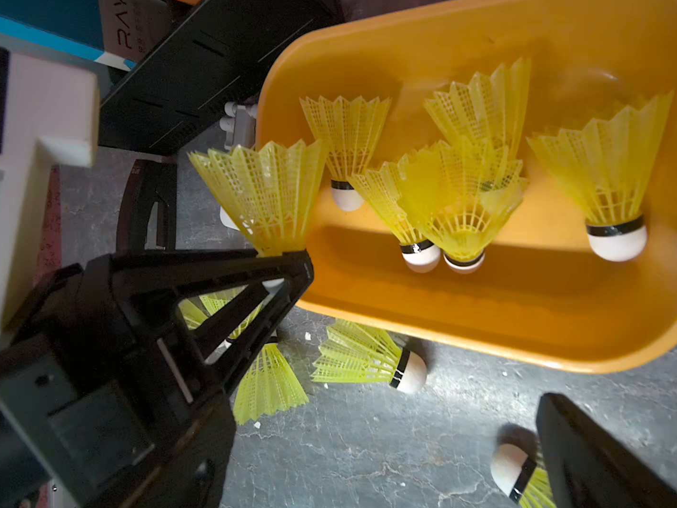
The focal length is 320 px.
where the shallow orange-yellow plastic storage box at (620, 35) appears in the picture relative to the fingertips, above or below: above
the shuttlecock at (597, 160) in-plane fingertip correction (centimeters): right 10.0 / up 4.9
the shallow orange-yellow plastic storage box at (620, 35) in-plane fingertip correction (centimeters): right 11.3 / up 9.8
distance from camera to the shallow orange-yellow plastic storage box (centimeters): 15.5
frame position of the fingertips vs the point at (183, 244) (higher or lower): lower
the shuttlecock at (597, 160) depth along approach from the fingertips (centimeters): 8.8
